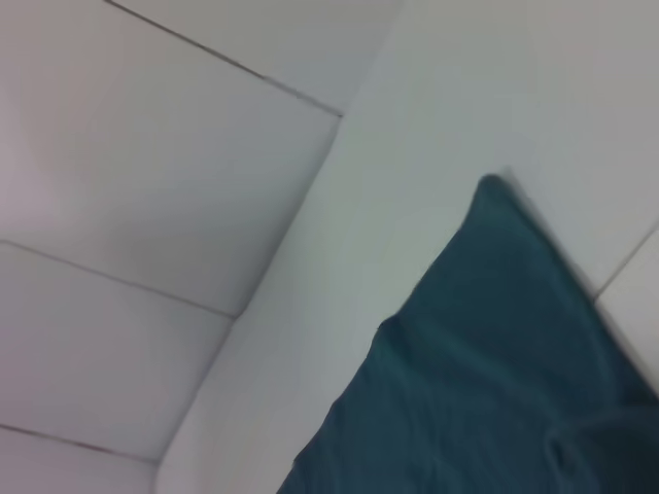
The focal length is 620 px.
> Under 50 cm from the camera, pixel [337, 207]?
no
